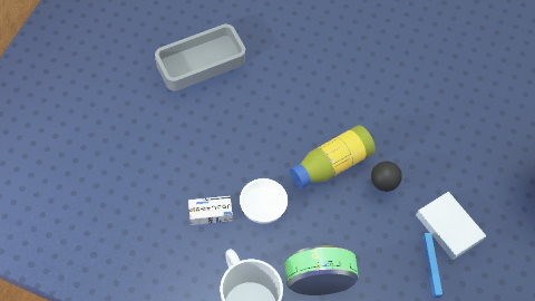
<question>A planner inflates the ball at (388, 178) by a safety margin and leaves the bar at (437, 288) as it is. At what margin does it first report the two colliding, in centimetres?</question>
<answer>6.9</answer>
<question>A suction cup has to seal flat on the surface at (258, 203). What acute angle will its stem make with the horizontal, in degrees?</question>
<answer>90</answer>
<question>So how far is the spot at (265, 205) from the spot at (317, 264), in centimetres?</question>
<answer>14.9</answer>
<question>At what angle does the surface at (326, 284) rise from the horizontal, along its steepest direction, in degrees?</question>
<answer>90</answer>
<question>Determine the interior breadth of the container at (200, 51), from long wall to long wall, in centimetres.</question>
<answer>5.1</answer>
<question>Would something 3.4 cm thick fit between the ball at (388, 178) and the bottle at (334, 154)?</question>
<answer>no</answer>
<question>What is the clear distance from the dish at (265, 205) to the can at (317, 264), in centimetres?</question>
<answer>6.7</answer>
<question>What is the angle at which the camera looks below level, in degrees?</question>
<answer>61</answer>
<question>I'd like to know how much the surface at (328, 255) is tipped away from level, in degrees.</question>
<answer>6</answer>
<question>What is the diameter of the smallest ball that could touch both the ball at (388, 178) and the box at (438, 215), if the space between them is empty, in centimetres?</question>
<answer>4.0</answer>
